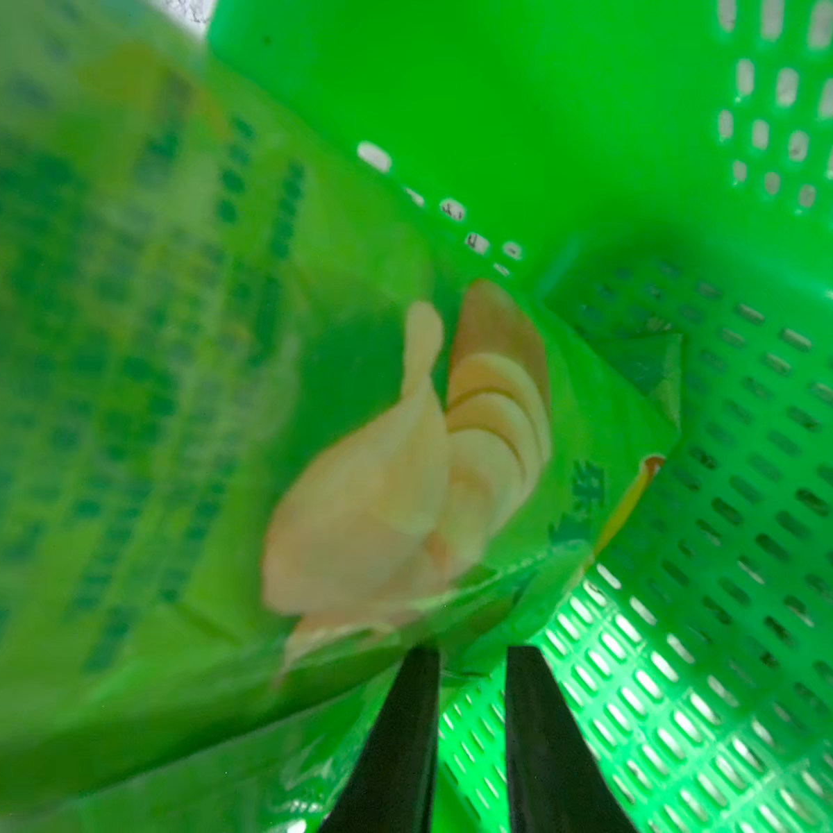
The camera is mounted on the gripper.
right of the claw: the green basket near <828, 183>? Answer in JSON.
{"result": true}
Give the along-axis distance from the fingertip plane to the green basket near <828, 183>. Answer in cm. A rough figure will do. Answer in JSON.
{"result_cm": 4}
